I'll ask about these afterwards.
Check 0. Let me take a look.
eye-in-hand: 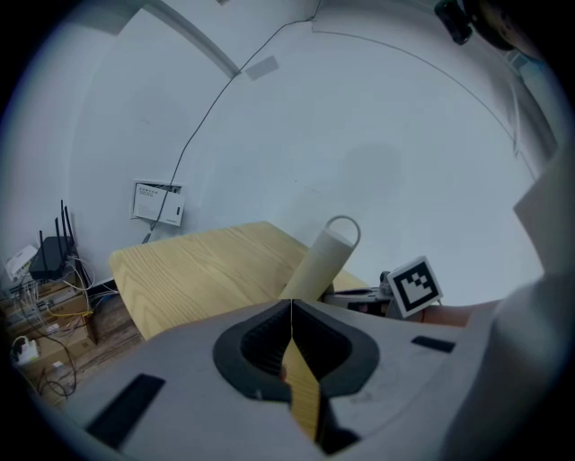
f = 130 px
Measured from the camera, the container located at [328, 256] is 18.3 centimeters away.
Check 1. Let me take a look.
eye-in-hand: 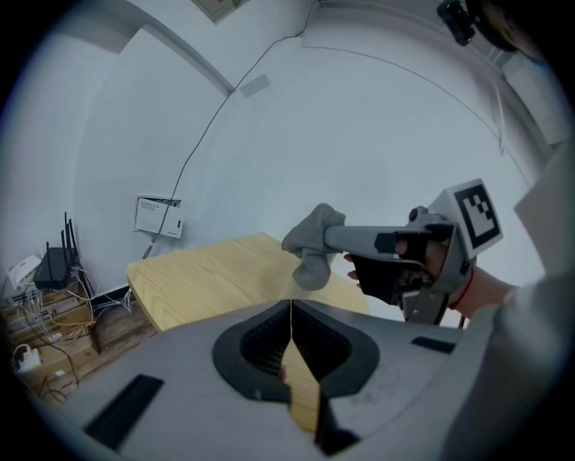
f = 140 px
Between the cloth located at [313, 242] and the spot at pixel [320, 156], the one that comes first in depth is the cloth located at [313, 242].
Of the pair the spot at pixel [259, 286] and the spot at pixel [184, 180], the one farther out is the spot at pixel [184, 180].
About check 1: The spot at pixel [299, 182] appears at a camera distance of 65.3 centimeters.
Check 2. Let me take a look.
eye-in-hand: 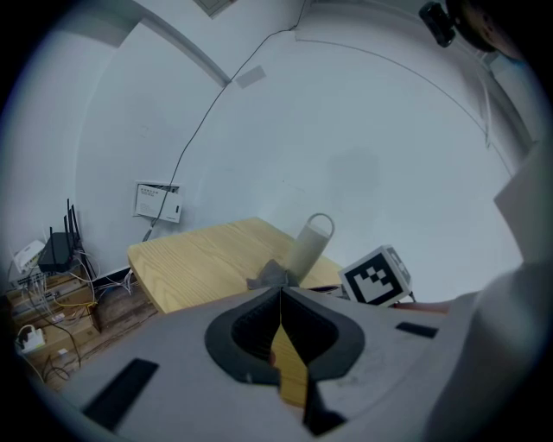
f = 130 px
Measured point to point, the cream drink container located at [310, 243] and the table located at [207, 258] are 23.9 centimeters apart.
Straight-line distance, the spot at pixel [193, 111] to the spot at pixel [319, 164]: 80.4 centimeters.
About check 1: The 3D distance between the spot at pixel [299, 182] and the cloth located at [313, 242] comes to 55.7 centimeters.
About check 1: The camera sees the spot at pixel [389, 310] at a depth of 54.2 centimeters.
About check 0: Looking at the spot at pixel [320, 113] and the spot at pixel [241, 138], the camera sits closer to the spot at pixel [320, 113].
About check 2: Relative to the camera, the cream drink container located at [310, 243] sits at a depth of 23.1 centimeters.
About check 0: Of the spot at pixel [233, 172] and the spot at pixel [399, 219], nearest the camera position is the spot at pixel [399, 219].
